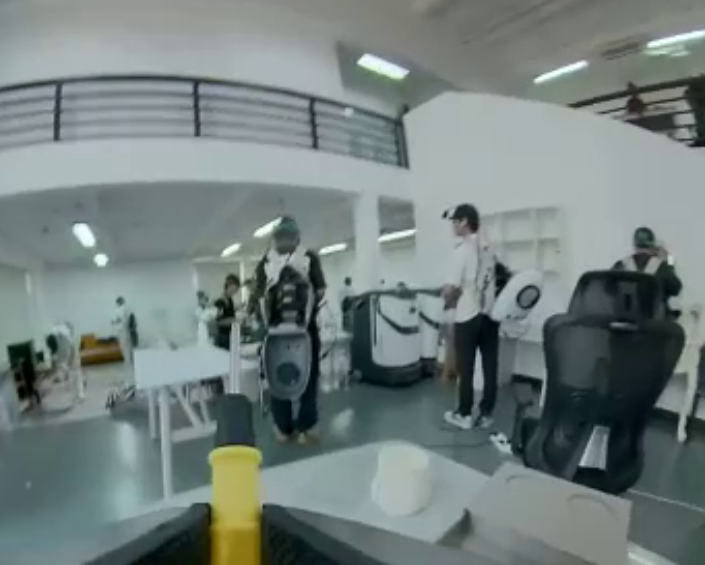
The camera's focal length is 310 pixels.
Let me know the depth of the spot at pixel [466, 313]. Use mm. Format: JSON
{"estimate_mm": 2524}
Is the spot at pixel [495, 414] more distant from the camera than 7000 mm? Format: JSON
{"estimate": false}
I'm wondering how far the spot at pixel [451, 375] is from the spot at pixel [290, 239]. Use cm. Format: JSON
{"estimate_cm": 272.9}
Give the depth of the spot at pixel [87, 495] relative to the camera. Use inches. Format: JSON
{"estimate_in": 43.2}
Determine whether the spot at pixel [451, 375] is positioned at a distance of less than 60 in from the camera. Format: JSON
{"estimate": false}
